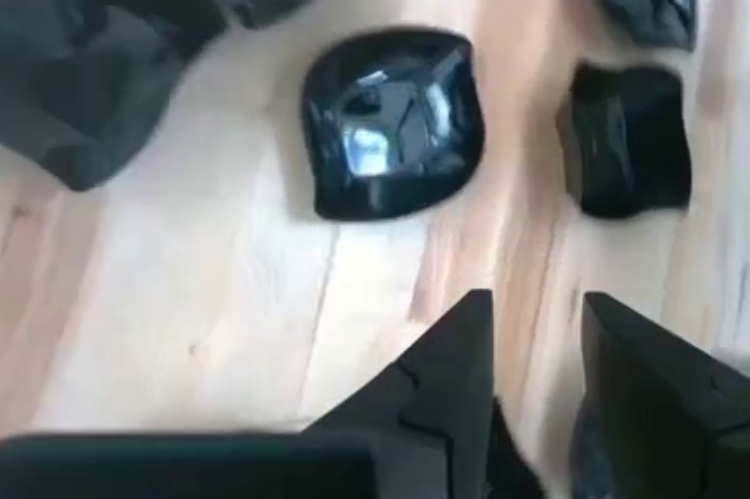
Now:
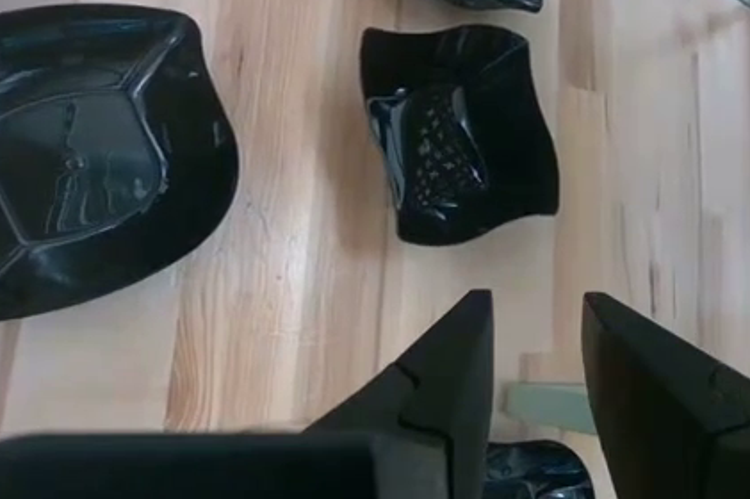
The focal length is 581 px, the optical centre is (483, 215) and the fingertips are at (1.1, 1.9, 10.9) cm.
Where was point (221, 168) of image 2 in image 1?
[474, 143]
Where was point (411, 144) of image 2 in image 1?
[589, 146]
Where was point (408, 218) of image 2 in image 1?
[582, 197]
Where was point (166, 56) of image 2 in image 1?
[454, 66]
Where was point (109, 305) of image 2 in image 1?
[389, 227]
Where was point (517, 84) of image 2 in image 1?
[671, 109]
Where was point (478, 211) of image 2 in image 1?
[627, 199]
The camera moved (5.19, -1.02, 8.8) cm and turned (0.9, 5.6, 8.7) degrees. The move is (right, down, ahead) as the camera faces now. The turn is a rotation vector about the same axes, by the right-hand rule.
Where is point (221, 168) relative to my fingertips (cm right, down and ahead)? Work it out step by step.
In image 1: (474, 143)
Lens distortion: small
With the camera's turn undone = (474, 143) rotated by (-0.9, -5.6, -8.7) degrees = (407, 158)
Parallax in x = 407 - 221 = 186 px
Pixels from centre = 407 - 483 = -76 px
Depth = (focal length * move right - pixels from centre * move ahead) / parallax = (581 * 5.19 - (-76) * 8.8) / 186 = (3015.39 - (-668.8)) / 186 = 3684.19 / 186 = 19.8 cm
Right of the camera = (x - centre x) * depth / focal length = (221 - 483) * 19.8 / 581 = -8.9 cm
Down from the camera = (y - centre y) * depth / focal length = (168 - 215) * 19.8 / 581 = -1.6 cm
From the fingertips = (right, down, depth) - fingertips = (-8.9, -1.6, 19.8) - (1.1, 1.9, 10.9) = (-10.0, -3.5, 8.9) cm
Between the fingers? no
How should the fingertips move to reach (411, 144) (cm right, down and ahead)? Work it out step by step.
In image 1: (589, 146)
Lens distortion: small
With the camera's turn undone = (589, 146) rotated by (-0.9, -5.6, -8.7) degrees = (520, 145)
Parallax in x = 520 - 411 = 109 px
Pixels from centre = 520 - 483 = 37 px
Depth = (focal length * move right - pixels from centre * move ahead) / parallax = (581 * 5.19 - 37 * 8.8) / 109 = (3015.39 - 325.6) / 109 = 2689.79 / 109 = 24.7 cm
Right of the camera = (x - centre x) * depth / focal length = (411 - 483) * 24.7 / 581 = -3.1 cm
Down from the camera = (y - centre y) * depth / focal length = (144 - 215) * 24.7 / 581 = -3.0 cm
From the fingertips = (right, down, depth) - fingertips = (-3.1, -3.0, 24.7) - (1.1, 1.9, 10.9) = (-4.2, -4.9, 13.8) cm
Between the fingers? no
